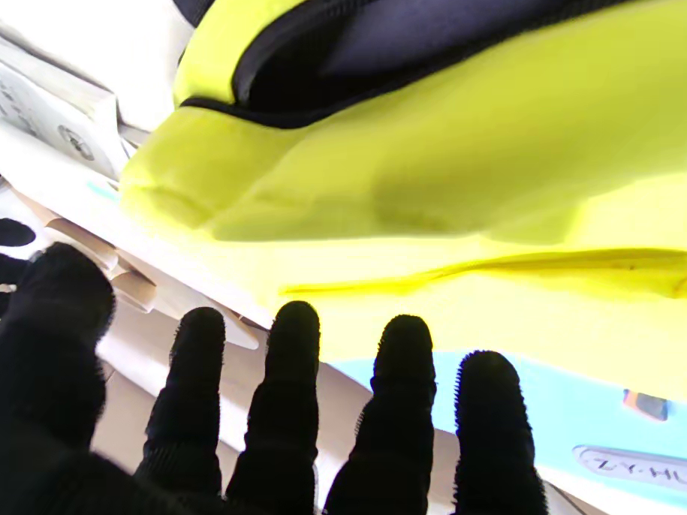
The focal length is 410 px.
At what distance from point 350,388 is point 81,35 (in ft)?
1.712

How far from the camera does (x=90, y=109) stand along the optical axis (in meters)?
0.298

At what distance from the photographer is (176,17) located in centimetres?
21.1

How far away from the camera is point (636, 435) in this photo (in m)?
0.203

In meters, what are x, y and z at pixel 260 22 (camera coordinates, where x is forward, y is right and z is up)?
(0.151, -0.031, 0.087)

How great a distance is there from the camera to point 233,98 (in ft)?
0.570

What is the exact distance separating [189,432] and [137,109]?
11.17 inches

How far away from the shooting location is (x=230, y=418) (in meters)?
0.603

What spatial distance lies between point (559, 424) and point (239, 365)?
0.510 meters

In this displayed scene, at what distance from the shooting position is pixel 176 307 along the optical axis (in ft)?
2.371

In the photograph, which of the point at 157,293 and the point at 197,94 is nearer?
the point at 197,94

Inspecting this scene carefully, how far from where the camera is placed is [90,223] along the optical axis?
28.72 inches

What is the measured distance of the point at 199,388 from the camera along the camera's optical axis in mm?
109

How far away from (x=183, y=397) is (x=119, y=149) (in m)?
0.293

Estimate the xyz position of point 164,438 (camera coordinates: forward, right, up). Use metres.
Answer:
(0.097, -0.046, -0.046)

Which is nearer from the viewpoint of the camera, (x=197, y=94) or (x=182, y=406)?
(x=182, y=406)

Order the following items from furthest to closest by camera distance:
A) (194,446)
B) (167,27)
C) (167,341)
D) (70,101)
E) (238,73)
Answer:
(167,341) → (70,101) → (167,27) → (238,73) → (194,446)

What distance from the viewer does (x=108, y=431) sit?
61.0 centimetres

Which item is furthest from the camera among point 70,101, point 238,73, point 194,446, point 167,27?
point 70,101

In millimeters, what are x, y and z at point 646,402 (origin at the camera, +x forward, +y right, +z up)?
(185, 122, -59)

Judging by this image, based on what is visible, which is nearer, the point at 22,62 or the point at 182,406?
the point at 182,406

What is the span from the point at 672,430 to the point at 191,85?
0.831 ft
